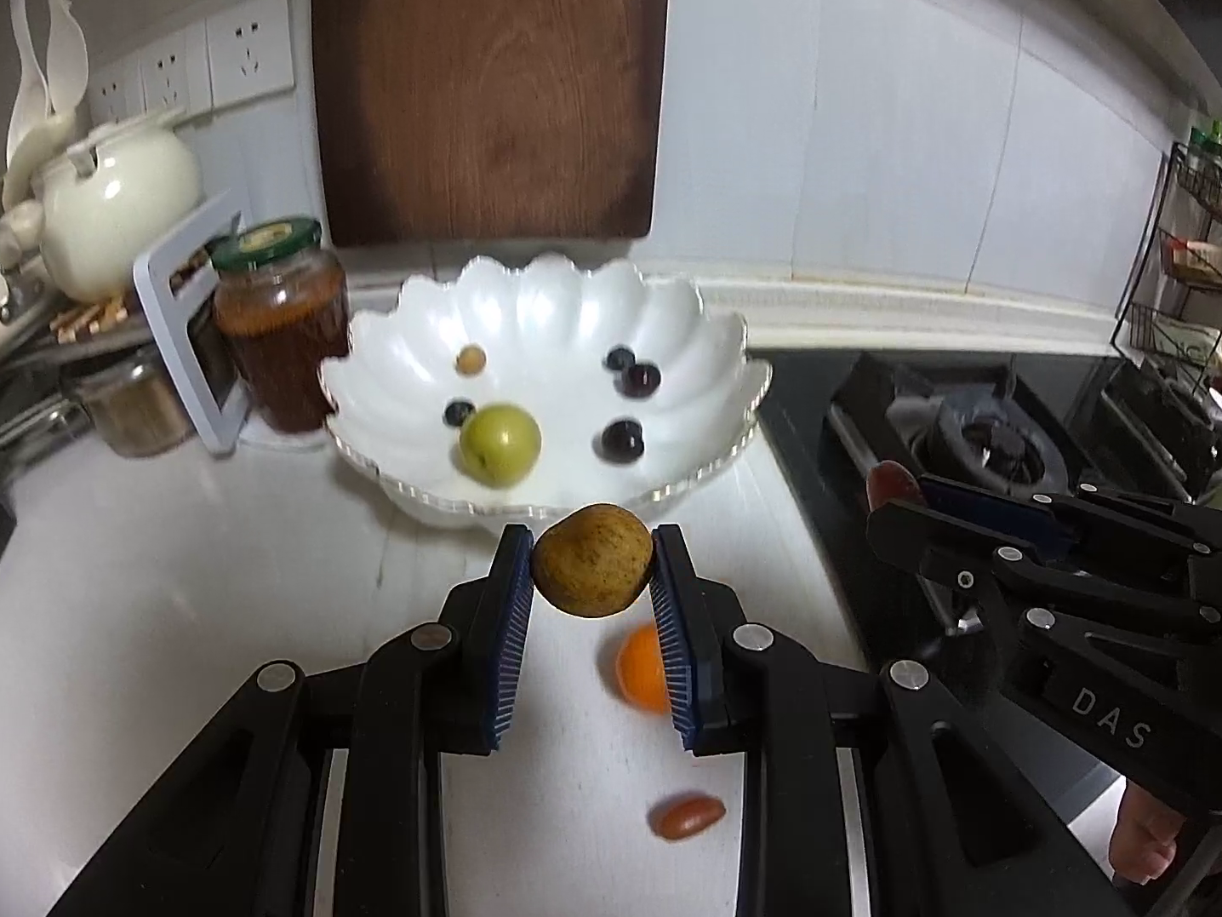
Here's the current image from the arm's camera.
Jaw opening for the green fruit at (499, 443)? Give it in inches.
Approximately 1.9 inches.

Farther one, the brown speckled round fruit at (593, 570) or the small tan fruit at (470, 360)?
The small tan fruit lies farther out.

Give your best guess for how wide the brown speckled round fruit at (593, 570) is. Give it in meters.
Around 0.027 meters, I'd say.

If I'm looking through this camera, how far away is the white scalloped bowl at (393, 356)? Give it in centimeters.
The depth is 37.1 centimeters.

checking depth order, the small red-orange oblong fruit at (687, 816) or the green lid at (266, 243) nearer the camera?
The small red-orange oblong fruit is nearer.

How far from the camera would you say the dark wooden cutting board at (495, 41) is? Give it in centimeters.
Maybe 31.0 centimeters.

